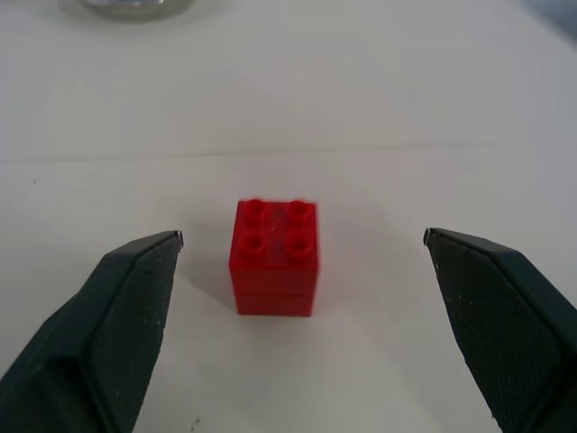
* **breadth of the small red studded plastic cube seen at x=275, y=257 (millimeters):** 32
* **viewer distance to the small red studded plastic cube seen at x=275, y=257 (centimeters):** 12.8
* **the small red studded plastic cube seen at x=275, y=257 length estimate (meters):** 0.048
